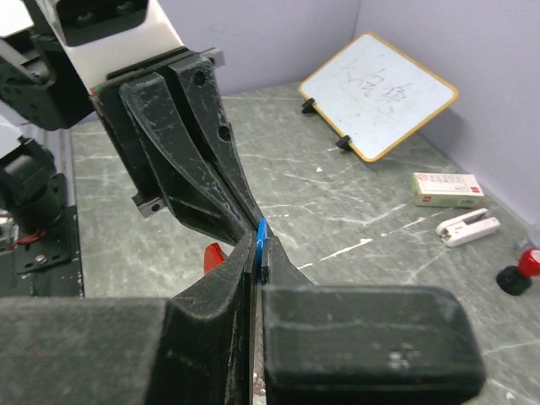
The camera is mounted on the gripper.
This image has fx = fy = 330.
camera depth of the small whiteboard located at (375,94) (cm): 68.9
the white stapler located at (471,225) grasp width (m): 0.044
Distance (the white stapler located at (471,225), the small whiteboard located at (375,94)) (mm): 321
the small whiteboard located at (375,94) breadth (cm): 21.3
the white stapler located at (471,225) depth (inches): 21.2
